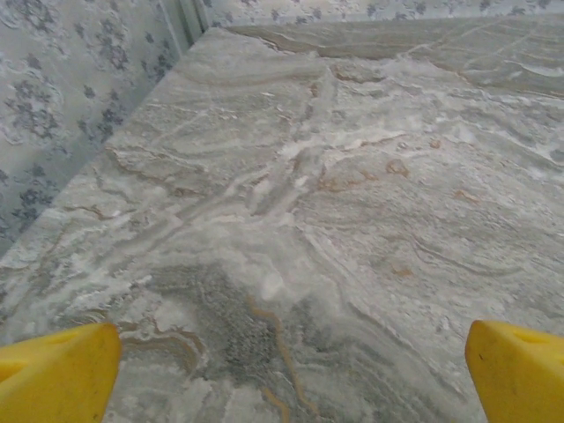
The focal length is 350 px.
<question>Q: distance between the spot at pixel 30,370 and the spot at pixel 30,262?
a: 0.27 m
b: 0.18 m
c: 0.09 m
d: 0.13 m</question>
<answer>b</answer>
<question>how far is it the spot at pixel 191,107 to the spot at pixel 33,380
a: 0.27 m
b: 0.46 m
c: 0.09 m
d: 0.16 m</question>
<answer>a</answer>
<question>At what distance from the camera does the spot at pixel 30,262 appear?
a: 0.21 m
b: 0.42 m
c: 0.11 m</question>
<answer>a</answer>
<question>When you look at this picture and think about how far things are from the camera, which would you say is nearer, the spot at pixel 337,309 or the spot at pixel 33,380?
a: the spot at pixel 33,380
b: the spot at pixel 337,309</question>
<answer>a</answer>
<question>How much distance separates the camera from the spot at pixel 480,90?
a: 0.26 m
b: 0.07 m
c: 0.03 m
d: 0.13 m</question>
<answer>a</answer>
<question>I want to know how far the spot at pixel 486,258 is from the camera.
a: 0.10 m
b: 0.28 m
c: 0.46 m
d: 0.17 m</question>
<answer>d</answer>
<question>I want to know how far the spot at pixel 191,107 is from the camera.
a: 0.20 m
b: 0.30 m</question>
<answer>b</answer>
